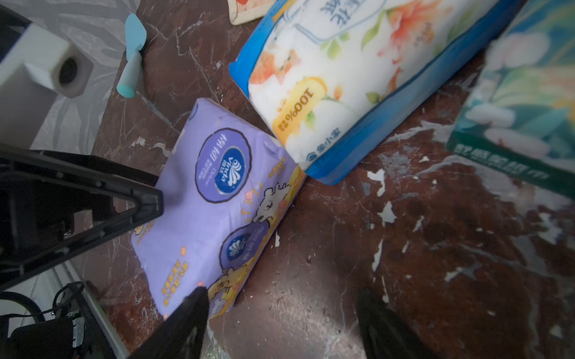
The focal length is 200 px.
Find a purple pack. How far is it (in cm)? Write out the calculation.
Pixel: (230, 181)
Endpoints: (158, 309), (256, 128)
Span in the image = √((256 − 158)² + (309 − 128)²) = 206 px
Real span ≈ 13.1 cm
Distance from the camera = focal length × real span ÷ span in the image = 200 × 13.1 ÷ 206 = 12.7 cm
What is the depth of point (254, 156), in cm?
12.0
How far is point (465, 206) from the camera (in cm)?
10.9
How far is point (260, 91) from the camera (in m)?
0.109
